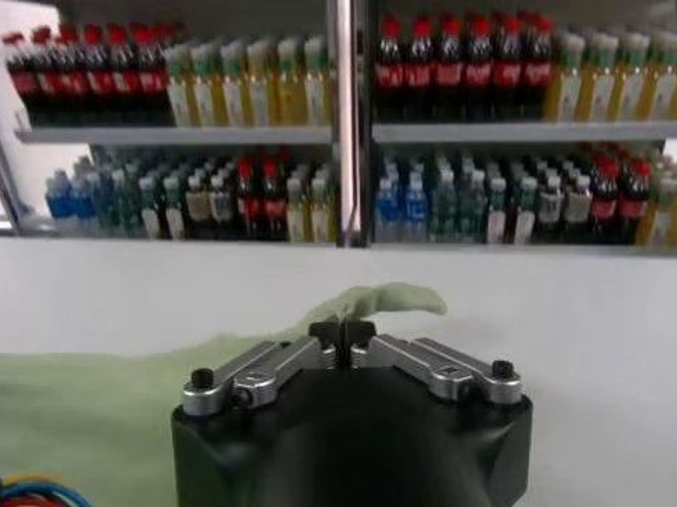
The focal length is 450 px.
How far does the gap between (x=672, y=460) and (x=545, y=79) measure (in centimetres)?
102.9

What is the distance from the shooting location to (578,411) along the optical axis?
0.240 m

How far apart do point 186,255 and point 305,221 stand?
874 mm

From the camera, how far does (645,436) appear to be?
0.738ft

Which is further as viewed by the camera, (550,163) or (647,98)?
(550,163)

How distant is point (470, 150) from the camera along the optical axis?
1324 mm

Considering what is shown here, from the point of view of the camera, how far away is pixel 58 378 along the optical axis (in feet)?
0.893

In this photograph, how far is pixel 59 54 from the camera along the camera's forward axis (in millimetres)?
1144

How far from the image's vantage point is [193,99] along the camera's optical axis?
117.0 cm

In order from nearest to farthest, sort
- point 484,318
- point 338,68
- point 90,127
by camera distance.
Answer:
point 484,318, point 338,68, point 90,127

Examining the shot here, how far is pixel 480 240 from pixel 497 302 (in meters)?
0.935

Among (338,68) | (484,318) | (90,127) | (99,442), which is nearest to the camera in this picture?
(99,442)

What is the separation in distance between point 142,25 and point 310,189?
2.195 feet

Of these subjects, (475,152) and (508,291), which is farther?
(475,152)

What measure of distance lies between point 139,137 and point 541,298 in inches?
44.47

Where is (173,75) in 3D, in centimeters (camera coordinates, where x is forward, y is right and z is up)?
(114.2, -41.4, 44.7)

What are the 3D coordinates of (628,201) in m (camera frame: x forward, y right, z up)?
(1.098, 0.724, 0.129)

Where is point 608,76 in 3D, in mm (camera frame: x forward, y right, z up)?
(1004, 618, 404)

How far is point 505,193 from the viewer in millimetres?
1207

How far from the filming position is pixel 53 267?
0.391 m

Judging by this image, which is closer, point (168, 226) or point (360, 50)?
point (360, 50)

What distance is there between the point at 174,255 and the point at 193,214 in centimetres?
93.5

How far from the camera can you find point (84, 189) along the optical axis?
1.290 metres
